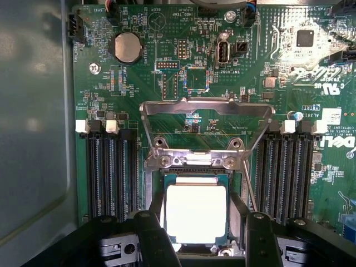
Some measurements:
1. whether the point at (15, 37) is farther from the viewer than the thin metal locking lever at (250, 189)
True or false?
False
2. whether the point at (266, 239) is farther from the viewer than the point at (118, 115)
True or false?
False
3. Tell me the distance from the camera to the point at (276, 185). I need it in centimeters.
15.8 cm
